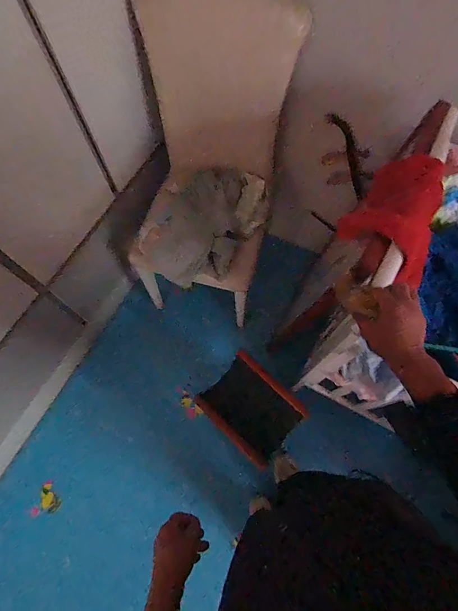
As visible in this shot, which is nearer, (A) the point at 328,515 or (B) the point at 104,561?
(B) the point at 104,561

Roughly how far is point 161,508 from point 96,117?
1.12 metres

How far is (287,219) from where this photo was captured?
1166 millimetres

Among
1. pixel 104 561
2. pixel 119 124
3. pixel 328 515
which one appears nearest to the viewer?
pixel 104 561

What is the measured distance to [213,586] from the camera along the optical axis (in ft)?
1.72

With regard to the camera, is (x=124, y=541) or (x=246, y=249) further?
(x=246, y=249)

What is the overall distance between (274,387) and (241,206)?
2.000 feet

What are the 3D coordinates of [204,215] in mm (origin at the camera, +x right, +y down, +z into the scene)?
(-80, -294, 1100)

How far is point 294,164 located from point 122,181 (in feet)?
1.92

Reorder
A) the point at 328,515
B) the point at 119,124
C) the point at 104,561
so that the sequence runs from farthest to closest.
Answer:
the point at 119,124
the point at 328,515
the point at 104,561

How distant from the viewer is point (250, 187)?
1.12 metres

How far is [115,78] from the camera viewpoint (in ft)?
3.38

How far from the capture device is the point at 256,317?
45.28 inches

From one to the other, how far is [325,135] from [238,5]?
0.40 meters

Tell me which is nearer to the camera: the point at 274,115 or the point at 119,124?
the point at 274,115

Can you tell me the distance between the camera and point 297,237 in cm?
118.0

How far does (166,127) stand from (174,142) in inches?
1.98

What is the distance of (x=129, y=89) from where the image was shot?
1.06 meters

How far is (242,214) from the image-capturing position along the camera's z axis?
114.1 centimetres

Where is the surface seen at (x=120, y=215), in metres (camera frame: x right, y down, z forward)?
(-0.383, -0.317, 1.178)

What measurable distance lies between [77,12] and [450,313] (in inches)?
49.29

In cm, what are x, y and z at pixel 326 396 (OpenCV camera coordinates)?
(32.7, 30.5, 112.4)

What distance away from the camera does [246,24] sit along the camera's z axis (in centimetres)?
85.6
